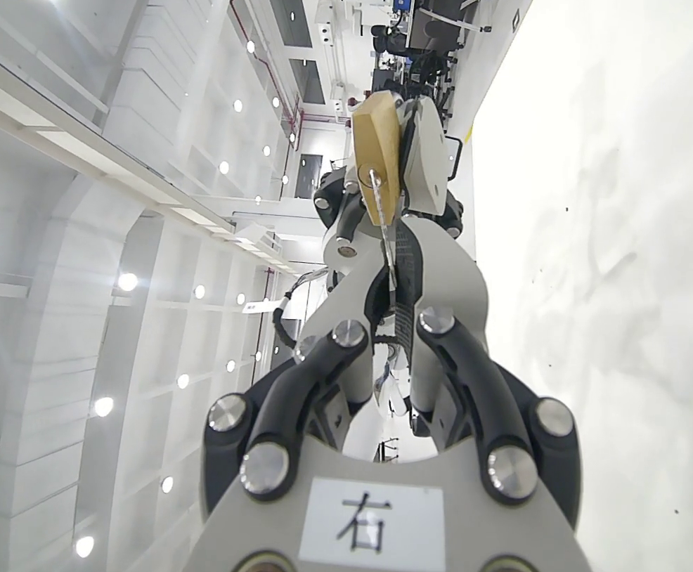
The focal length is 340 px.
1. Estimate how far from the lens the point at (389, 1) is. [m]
Approx. 3.337 m
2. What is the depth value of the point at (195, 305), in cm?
Approx. 532.4 cm
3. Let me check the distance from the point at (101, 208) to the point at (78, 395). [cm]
Approx. 193.1 cm
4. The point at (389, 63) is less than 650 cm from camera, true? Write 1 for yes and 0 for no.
1
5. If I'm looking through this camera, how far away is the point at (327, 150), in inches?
Approx. 256.9 in
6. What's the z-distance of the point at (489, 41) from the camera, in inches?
Approx. 104.2 in
